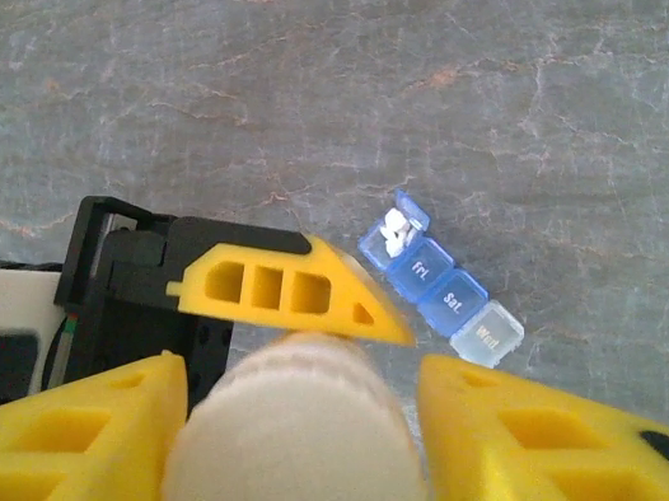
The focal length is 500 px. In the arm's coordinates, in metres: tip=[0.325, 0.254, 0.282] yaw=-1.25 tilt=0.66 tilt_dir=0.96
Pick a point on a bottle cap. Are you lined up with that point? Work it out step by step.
Bottle cap: at (296, 431)
Going straight down, the gripper lands at: (303, 378)
Error right in the image ≈ 0.008 m
Error up in the image ≈ -0.003 m
Image right, in the arm's axes = (cos(yaw), sin(yaw)) = (cos(-1.25), sin(-1.25)) = (0.315, -0.949)
Image up, in the arm's axes = (-sin(yaw), cos(yaw)) = (0.949, 0.315)
Move = error right × image right + error up × image up = 0.008 × (0.315, -0.949) + (-0.003) × (0.949, 0.315) = (0.000, -0.009) m
Goal = tip + move = (0.325, 0.254) + (0.000, -0.009) = (0.325, 0.245) m
Distance to move = √(0.000² + (-0.009)²) = 0.009 m
Lined up (within 0.02 m)? 0.009 < 0.02, so yes
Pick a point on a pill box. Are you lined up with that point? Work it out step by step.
Pill box: at (439, 288)
Going straight down, the gripper lands at: (303, 378)
Error right in the image ≈ -0.014 m, after correcting for the viewing angle (in raw pixels, the point is right of the landing spot)
Error up in the image ≈ -0.013 m, after correcting for the viewing angle (in raw pixels, the point is above the landing spot)
Image right, in the arm's axes = (cos(yaw), sin(yaw)) = (cos(-1.25), sin(-1.25)) = (0.315, -0.949)
Image up, in the arm's axes = (-sin(yaw), cos(yaw)) = (0.949, 0.315)
Move = error right × image right + error up × image up = -0.014 × (0.315, -0.949) + (-0.013) × (0.949, 0.315) = (-0.017, 0.009) m
Goal = tip + move = (0.325, 0.254) + (-0.017, 0.009) = (0.308, 0.263) m
Distance to move = √((-0.017)² + 0.009²) = 0.019 m
Lined up (within 0.02 m)? 0.019 < 0.02, so yes
